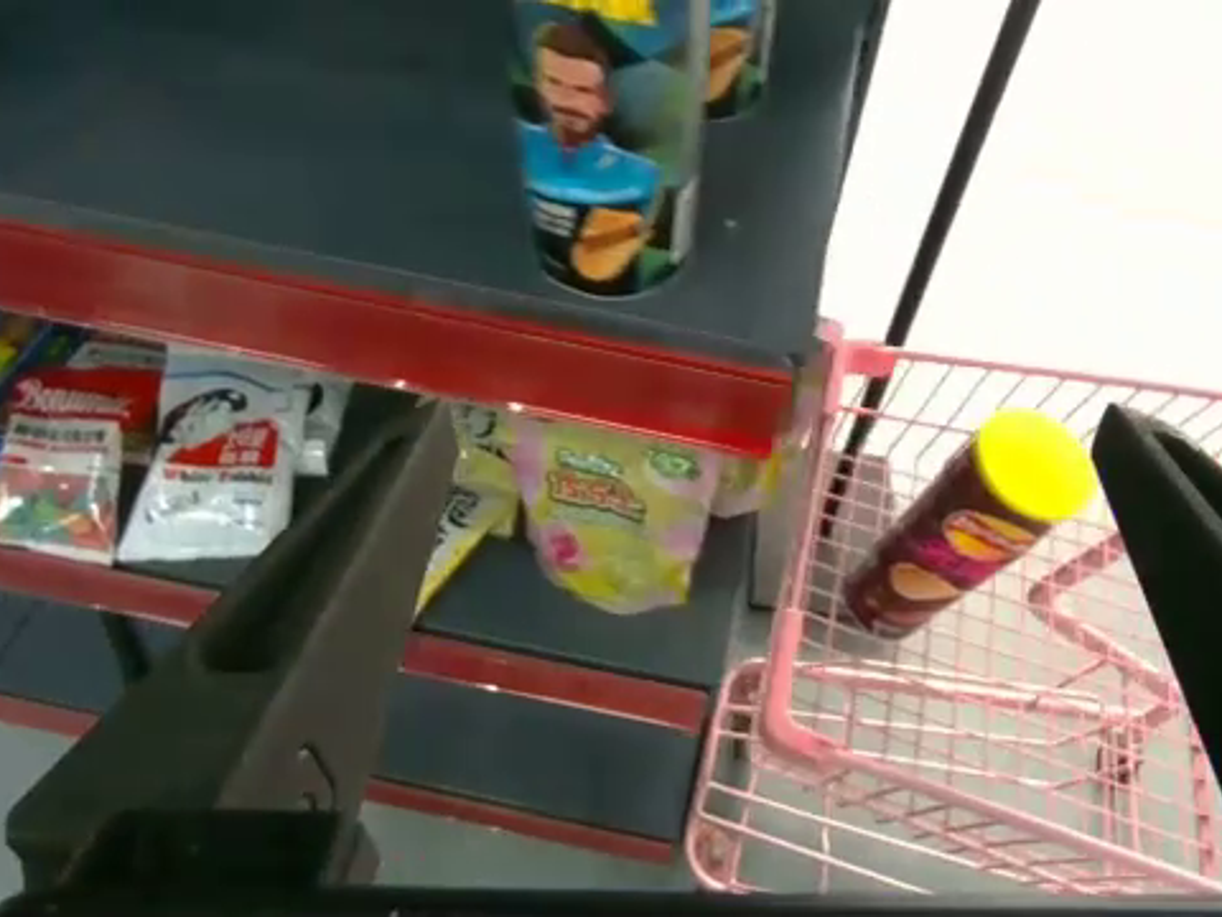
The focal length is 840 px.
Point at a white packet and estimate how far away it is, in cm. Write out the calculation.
Location: (215, 497)
Opposite edges: (157, 453), (291, 482)
Size in the image = √((291 − 157)² + (482 − 453)²) = 137 px
Actual size ≈ 11.4 cm
Depth = focal length × actual size / size in the image = 840 × 11.4 / 137 = 69.9 cm
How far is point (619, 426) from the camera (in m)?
0.343
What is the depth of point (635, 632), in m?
0.688
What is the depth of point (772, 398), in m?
0.320
